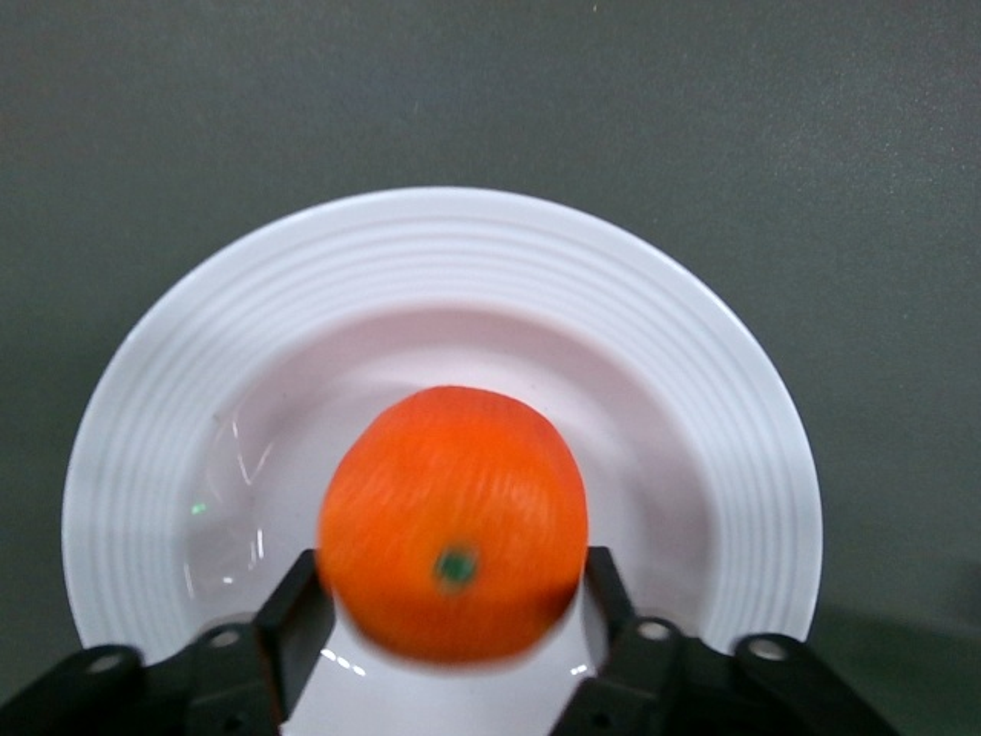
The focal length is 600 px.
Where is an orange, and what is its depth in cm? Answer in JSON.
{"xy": [451, 525], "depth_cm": 11.9}
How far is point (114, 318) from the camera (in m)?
0.183
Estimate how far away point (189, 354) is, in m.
0.166
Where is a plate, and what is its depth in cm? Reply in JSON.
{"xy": [230, 405], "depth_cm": 17.4}
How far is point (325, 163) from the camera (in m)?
0.175
